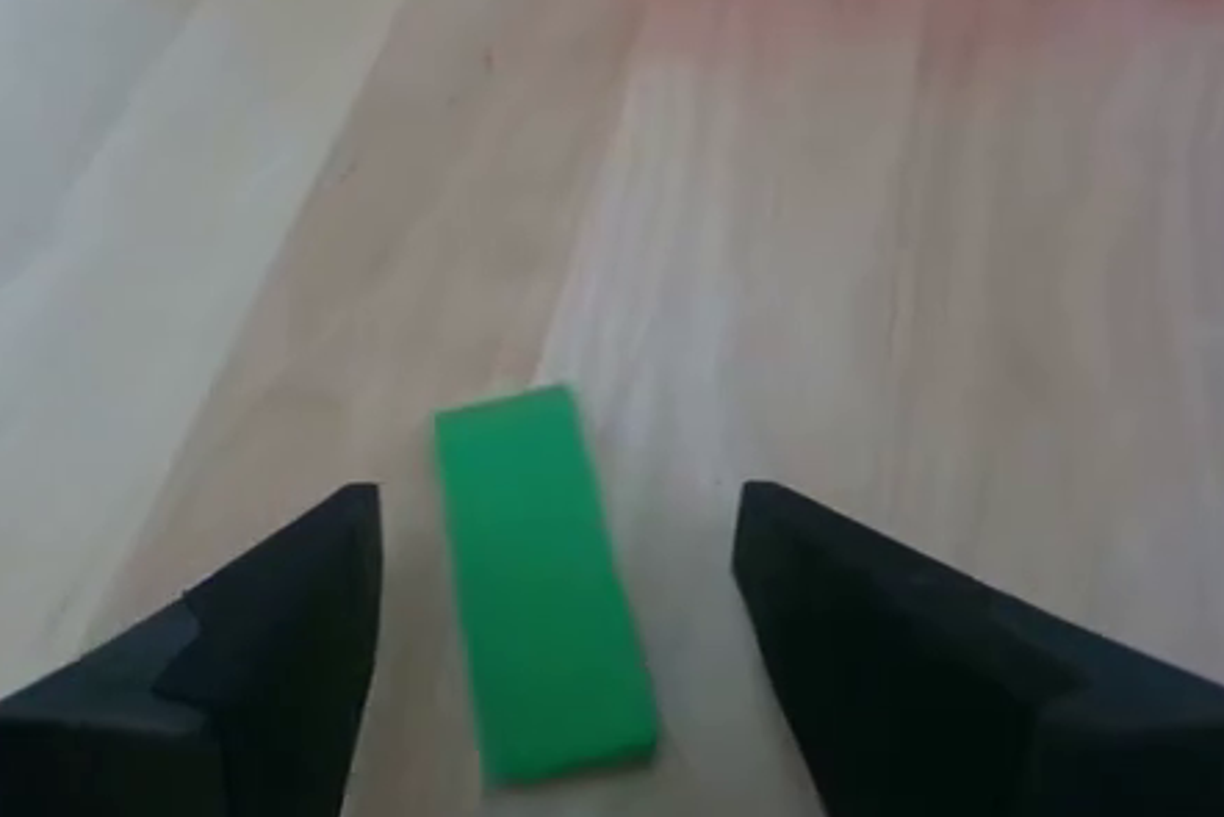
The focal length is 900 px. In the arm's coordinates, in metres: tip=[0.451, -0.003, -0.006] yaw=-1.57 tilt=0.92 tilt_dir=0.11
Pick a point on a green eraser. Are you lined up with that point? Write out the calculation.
Green eraser: pixel (544, 591)
Spot straight below the gripper: (569, 527)
Error right in the image ≈ -0.003 m
Error up in the image ≈ -0.010 m
Image right, in the arm's axes = (cos(yaw), sin(yaw)) = (cos(-1.57), sin(-1.57)) = (0.001, -1.000)
Image up, in the arm's axes = (-sin(yaw), cos(yaw)) = (1.000, 0.001)
Move = error right × image right + error up × image up = -0.003 × (0.001, -1.000) + (-0.010) × (1.000, 0.001) = (-0.010, 0.003) m
New position = tip + move = (0.451, -0.003) + (-0.010, 0.003) = (0.441, 0.000) m
Distance to move = √((-0.010)² + 0.003²) = 0.010 m
Lined up (within 0.02 m)? 0.010 < 0.02, so yes
